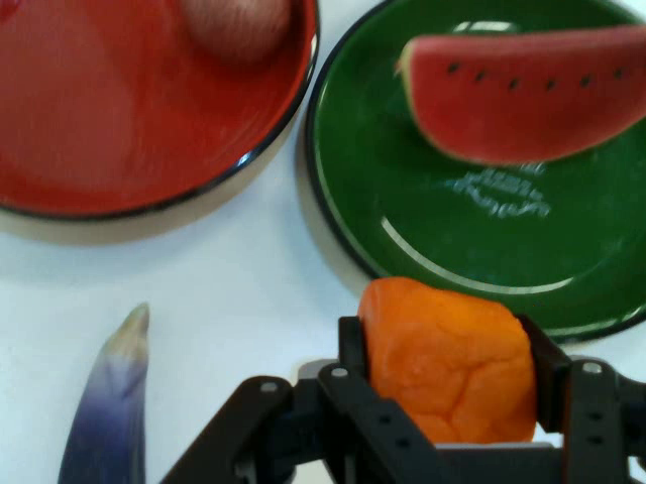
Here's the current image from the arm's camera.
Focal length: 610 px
- how much farther is the surface at (x=600, y=152) compared to the surface at (x=72, y=417)
(Unit: inches) Leave out the unit.
= 1.8
- how much farther is the surface at (x=136, y=188) compared to the surface at (x=499, y=82)
(Unit: inches) Leave out the unit.
= 1.8
- Distance from camera to the surface at (x=48, y=296): does it exceed 6 inches?
= yes
